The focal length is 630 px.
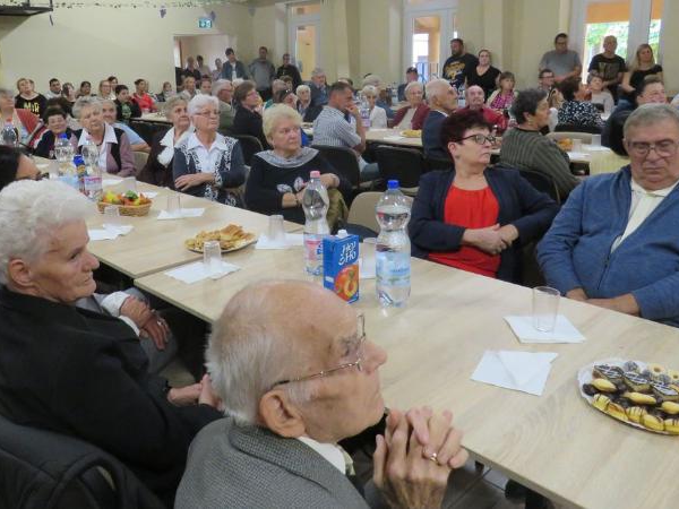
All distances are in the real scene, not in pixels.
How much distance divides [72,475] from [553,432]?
0.92 metres

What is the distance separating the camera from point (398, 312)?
1.92 metres

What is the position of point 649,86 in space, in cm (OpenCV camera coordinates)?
(264, -144, 562)

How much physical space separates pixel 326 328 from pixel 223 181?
3145 mm

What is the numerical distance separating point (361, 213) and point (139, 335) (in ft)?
4.26

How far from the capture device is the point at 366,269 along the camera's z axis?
2259mm

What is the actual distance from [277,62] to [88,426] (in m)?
14.5

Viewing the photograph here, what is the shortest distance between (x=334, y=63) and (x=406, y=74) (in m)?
2.20

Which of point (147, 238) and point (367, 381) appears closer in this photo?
point (367, 381)

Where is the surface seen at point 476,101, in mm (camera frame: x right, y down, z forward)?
(1467, -1645, 6908)

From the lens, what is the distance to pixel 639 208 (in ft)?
7.61

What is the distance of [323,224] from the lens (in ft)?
8.60

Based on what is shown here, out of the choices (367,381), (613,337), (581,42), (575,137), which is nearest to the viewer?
(367,381)

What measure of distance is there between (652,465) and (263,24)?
15.1 m

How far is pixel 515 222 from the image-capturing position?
9.00 ft

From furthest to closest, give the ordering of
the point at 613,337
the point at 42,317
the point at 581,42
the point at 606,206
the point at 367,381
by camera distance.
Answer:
the point at 581,42, the point at 606,206, the point at 613,337, the point at 42,317, the point at 367,381

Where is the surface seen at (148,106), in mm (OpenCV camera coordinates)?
(-3575, -2769, 11673)

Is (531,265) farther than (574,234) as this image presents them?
Yes

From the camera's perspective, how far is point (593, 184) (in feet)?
8.14

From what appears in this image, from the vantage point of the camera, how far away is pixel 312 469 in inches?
36.5

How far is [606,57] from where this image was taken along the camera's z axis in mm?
9509

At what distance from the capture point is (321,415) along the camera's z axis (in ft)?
3.25

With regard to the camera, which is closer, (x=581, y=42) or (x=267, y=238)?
(x=267, y=238)
